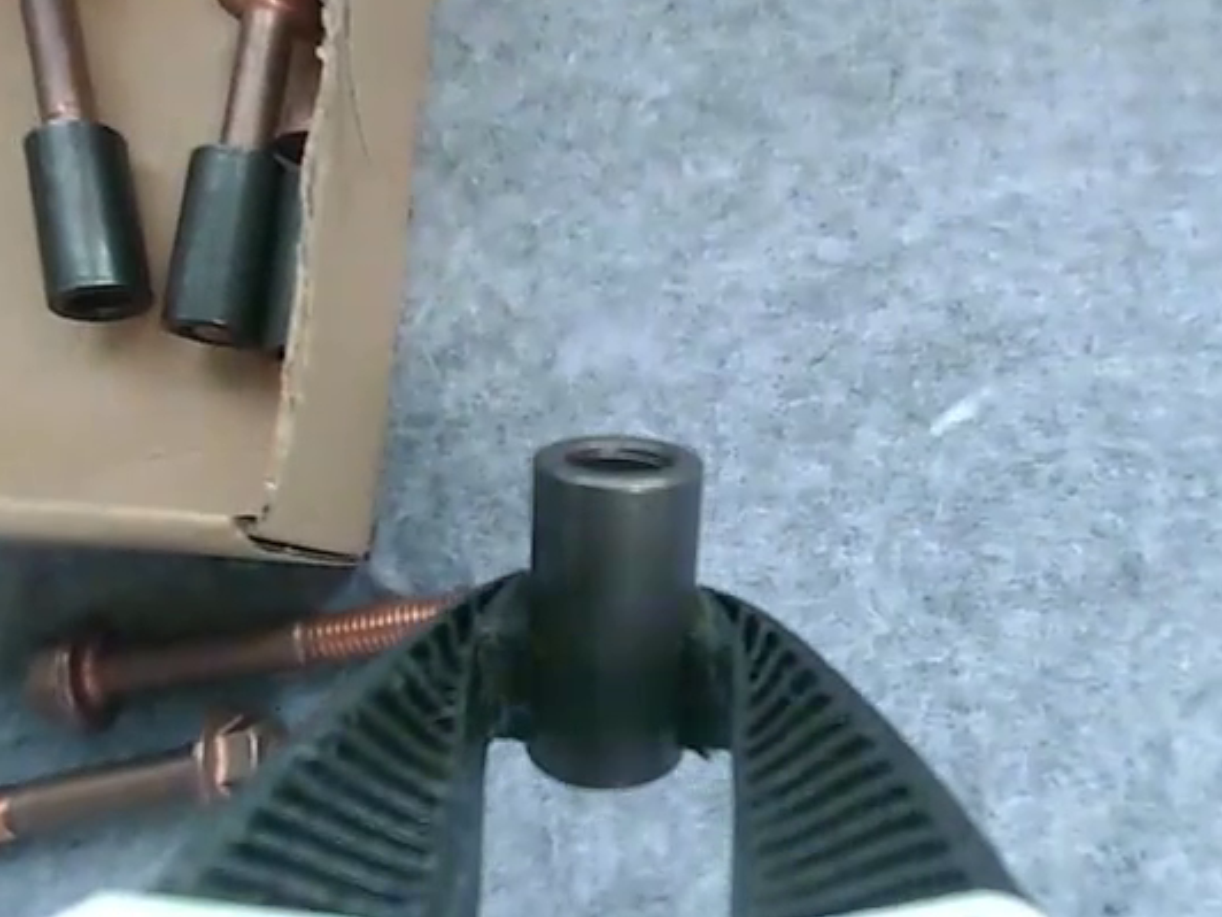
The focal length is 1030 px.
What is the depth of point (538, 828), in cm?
17.8
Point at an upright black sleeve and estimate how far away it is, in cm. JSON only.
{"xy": [614, 550], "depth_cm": 10.6}
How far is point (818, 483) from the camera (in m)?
0.188
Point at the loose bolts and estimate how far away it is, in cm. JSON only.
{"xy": [251, 653], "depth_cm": 18.1}
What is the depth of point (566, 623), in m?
0.110
